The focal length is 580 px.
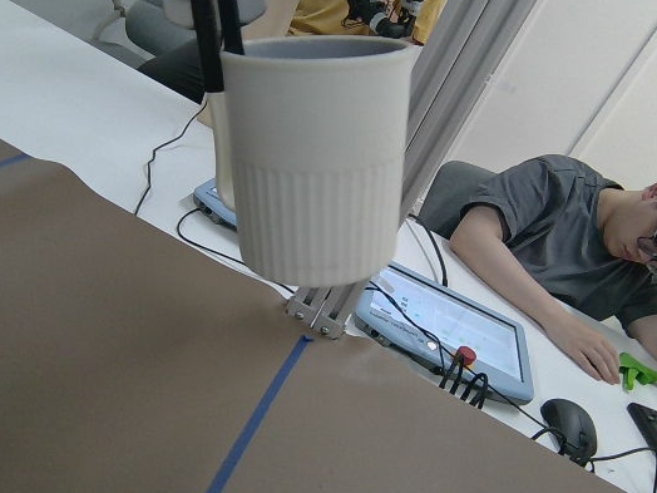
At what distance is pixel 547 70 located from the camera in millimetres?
2240

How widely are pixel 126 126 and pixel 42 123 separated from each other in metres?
0.160

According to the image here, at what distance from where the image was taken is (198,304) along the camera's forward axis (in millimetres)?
596

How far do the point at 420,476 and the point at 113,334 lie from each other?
0.308 m

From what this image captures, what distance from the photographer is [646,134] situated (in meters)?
2.252

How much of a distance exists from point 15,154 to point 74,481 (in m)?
0.436

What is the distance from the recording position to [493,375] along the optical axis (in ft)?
2.840

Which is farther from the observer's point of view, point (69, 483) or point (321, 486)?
point (321, 486)

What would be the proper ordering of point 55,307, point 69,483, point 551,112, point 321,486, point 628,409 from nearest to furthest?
point 69,483 → point 321,486 → point 55,307 → point 628,409 → point 551,112

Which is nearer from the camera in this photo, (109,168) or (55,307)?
(55,307)

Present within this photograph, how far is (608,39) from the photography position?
2154 mm

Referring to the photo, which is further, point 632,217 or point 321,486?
point 632,217

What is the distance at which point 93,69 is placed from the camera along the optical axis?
1252 millimetres

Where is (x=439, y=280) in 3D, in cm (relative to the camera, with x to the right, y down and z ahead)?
(21.4, 6.6, 112.0)

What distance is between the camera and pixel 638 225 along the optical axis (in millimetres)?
1184

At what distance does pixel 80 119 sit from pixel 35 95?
0.092 m

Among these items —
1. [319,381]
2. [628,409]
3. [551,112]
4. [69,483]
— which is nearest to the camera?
[69,483]

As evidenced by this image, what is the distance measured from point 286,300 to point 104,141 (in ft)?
1.818

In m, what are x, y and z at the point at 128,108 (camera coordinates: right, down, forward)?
(-0.401, -0.276, 1.164)

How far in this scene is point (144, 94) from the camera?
4.137ft

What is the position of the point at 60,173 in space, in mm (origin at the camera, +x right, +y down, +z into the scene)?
(-315, -86, 680)

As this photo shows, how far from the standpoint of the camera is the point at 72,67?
3.989ft

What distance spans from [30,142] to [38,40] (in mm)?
472
